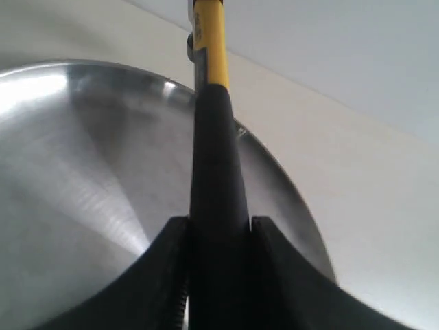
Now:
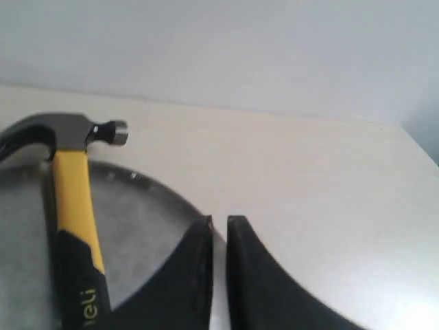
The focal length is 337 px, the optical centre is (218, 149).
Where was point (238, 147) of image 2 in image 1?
[315, 129]
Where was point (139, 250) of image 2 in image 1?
hidden
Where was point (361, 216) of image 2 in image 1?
[427, 240]
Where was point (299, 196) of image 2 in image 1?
[371, 201]
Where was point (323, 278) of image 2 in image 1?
[393, 296]
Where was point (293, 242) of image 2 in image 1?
[365, 248]
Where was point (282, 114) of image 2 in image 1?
[356, 110]
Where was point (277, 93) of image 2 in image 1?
[364, 83]
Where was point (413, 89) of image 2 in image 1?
out of view
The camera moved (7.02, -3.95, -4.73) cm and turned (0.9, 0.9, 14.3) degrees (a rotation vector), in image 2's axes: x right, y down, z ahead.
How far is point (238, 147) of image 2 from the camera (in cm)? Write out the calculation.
In image 1: (315, 129)
Lens distortion: small
Corrected for the turn = (315, 129) rotated by (-0.9, -0.9, -14.3) degrees = (302, 112)
Shift in x = 302 - 238 = 64 px
Pixels from centre = 302 - 218 = 84 px
Depth = (focal length · move right - pixels from centre · move ahead) / shift = (337 · 7.02 - 84 · (-4.73)) / 64 = (2365.74 - (-397.32)) / 64 = 2763.06 / 64 = 43.2 cm
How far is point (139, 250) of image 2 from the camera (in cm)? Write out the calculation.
In image 1: hidden, so can't triangulate
Depth ≈ 27.5 cm
